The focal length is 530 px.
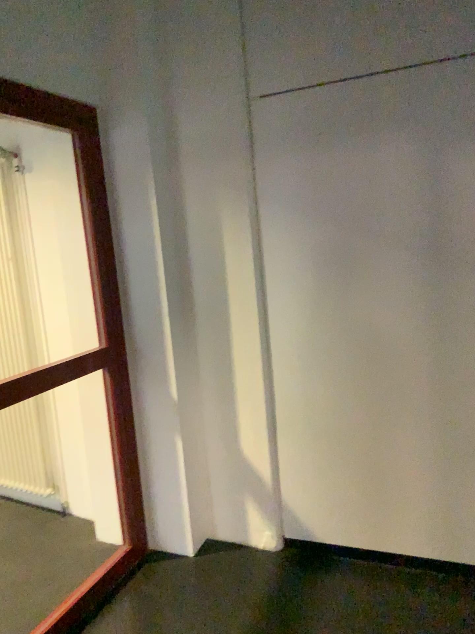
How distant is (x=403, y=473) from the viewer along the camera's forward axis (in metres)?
2.32

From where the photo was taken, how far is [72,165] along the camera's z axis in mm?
2496

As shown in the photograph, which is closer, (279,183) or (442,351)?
(442,351)

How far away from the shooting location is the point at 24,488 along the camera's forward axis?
10.7 feet

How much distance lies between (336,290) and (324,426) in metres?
0.64

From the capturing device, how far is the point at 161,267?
98.8 inches

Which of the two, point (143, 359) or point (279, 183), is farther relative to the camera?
point (143, 359)

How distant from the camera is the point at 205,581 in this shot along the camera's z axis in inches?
94.1

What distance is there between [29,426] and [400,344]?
221 centimetres

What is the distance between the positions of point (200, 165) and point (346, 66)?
2.49 feet

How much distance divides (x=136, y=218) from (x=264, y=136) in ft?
2.27

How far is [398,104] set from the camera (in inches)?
82.6

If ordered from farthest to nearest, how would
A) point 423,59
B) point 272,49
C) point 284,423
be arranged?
point 284,423 → point 272,49 → point 423,59

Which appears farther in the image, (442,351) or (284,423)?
(284,423)

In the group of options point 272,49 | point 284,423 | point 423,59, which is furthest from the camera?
point 284,423

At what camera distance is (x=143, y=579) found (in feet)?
8.00

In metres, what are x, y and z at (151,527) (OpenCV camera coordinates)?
(-0.44, 1.11, 2.68)

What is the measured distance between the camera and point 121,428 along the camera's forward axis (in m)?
2.58

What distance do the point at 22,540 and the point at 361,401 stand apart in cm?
200

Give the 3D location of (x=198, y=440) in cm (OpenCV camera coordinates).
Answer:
(-19, 66, 264)

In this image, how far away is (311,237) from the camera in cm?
232

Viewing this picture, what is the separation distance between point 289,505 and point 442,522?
2.29 feet

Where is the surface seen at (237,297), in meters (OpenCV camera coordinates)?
(0.01, -0.06, 2.47)
